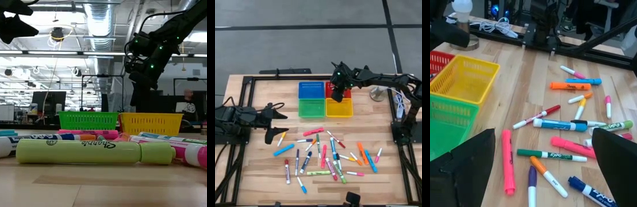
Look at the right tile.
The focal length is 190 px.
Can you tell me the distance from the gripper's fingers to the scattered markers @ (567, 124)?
approximately 30.9cm
